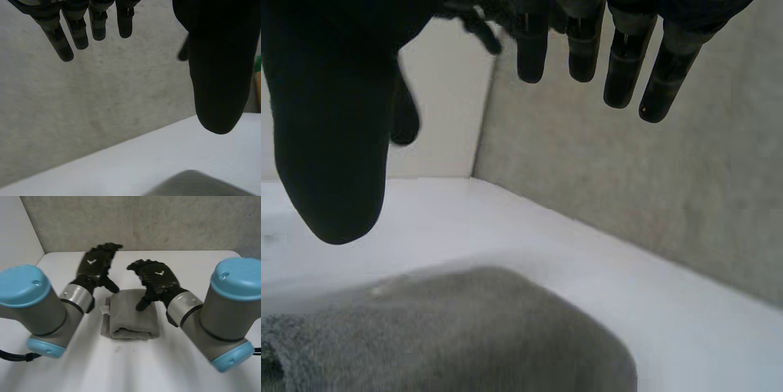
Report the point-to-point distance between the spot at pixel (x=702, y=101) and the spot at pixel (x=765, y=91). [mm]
93 mm

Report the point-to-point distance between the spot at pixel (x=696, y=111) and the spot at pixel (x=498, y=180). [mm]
522 mm

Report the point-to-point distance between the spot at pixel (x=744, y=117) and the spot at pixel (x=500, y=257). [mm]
482 mm

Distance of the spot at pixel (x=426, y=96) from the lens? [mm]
772 mm

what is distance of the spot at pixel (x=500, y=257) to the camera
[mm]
511 mm

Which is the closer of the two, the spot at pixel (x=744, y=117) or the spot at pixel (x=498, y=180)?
the spot at pixel (x=744, y=117)

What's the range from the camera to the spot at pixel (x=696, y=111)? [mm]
599 mm

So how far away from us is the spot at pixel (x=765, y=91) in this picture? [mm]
533 mm

